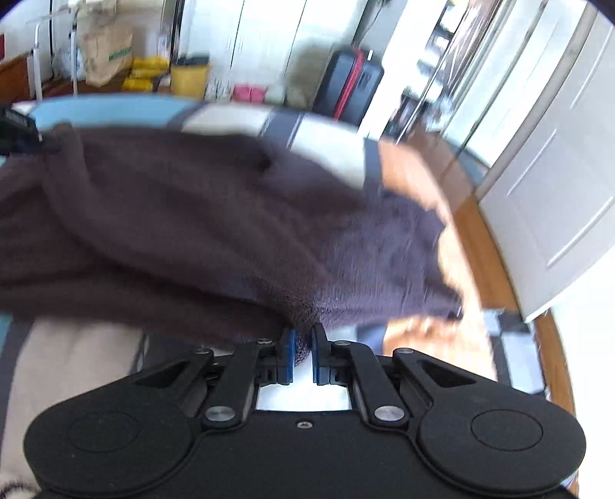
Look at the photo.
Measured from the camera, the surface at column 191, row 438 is 1.9in away.
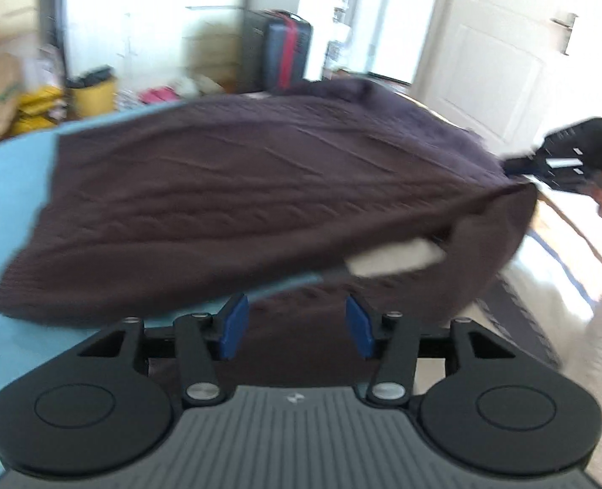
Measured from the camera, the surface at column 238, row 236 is 11.3in away.
